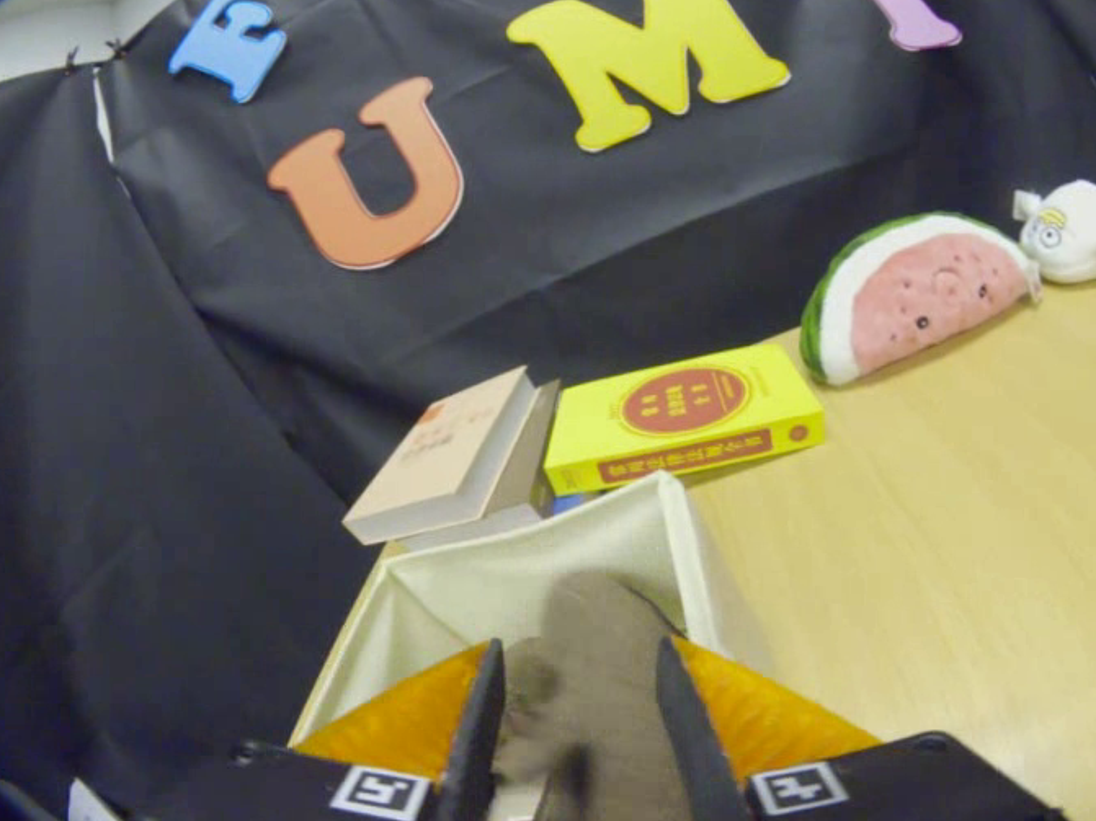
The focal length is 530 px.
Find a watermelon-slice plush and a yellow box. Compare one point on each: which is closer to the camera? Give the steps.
Watermelon-slice plush: at (931, 270), depth: about 42.7 cm
Yellow box: at (721, 408), depth: about 47.9 cm
Compare the depths: 42.7 < 47.9
Answer: watermelon-slice plush
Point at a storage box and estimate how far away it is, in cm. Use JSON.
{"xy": [453, 596], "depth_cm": 28.4}
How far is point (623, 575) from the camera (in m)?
0.26
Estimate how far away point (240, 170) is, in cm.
69.0
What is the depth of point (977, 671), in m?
0.20
